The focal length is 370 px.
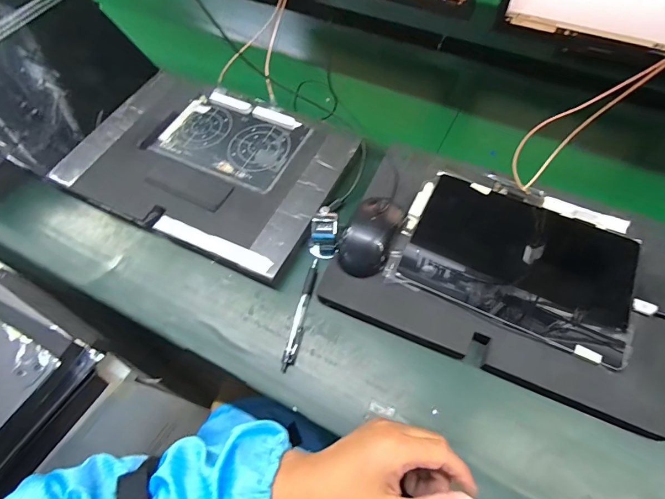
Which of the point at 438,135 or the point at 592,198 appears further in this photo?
the point at 592,198

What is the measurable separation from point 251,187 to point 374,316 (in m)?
0.242

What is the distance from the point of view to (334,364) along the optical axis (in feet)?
1.397

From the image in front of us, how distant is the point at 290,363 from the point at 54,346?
0.292 meters

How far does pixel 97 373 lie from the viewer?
1.754 ft

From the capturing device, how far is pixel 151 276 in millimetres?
496

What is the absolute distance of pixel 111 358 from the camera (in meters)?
0.550

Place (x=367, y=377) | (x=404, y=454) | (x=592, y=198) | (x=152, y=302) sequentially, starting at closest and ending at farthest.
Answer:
(x=404, y=454), (x=367, y=377), (x=152, y=302), (x=592, y=198)

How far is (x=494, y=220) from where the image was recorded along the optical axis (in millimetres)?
760

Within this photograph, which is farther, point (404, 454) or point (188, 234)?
point (188, 234)

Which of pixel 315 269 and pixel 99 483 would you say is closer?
pixel 99 483

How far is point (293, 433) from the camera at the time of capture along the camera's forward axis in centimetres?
56.1

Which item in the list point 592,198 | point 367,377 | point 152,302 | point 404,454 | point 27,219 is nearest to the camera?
point 404,454

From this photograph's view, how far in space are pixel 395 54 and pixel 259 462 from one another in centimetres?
78.9

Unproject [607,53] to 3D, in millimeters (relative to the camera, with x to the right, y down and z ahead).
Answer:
(471, -336, 591)

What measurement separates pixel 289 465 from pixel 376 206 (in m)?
0.284

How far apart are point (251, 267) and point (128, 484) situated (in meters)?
0.230

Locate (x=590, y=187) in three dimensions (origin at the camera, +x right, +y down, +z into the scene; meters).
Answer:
(0.620, -0.150, 0.842)

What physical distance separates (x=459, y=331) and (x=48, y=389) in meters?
0.481

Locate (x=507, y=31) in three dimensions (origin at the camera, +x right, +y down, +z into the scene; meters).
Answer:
(0.319, -0.396, 0.640)

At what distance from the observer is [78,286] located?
1.627ft

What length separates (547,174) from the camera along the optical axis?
886 millimetres

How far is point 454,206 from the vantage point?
787mm
